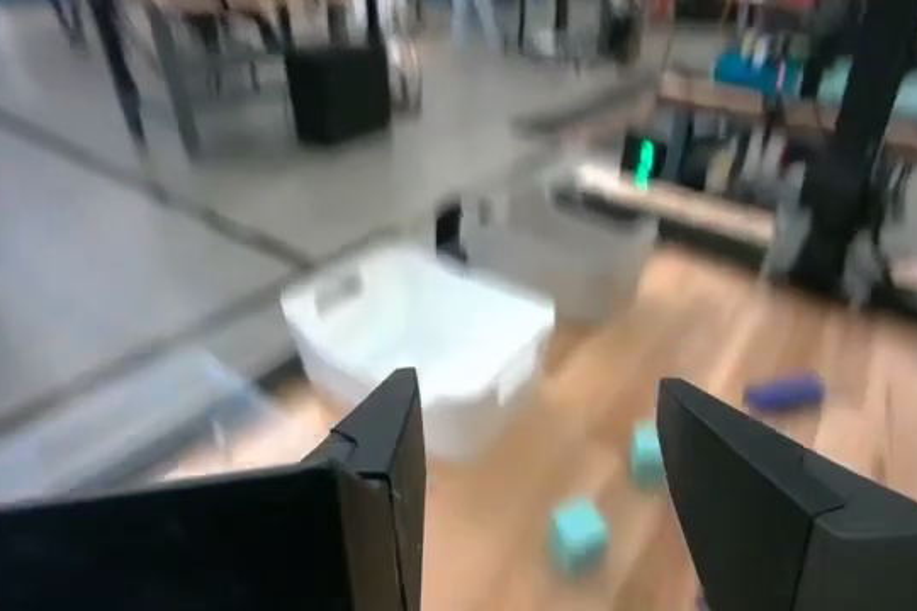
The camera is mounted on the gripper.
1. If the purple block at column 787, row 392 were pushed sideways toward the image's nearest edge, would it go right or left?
Right
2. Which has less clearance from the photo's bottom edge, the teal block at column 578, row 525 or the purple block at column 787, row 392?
The teal block
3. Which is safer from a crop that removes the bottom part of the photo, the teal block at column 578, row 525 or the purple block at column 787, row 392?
The purple block
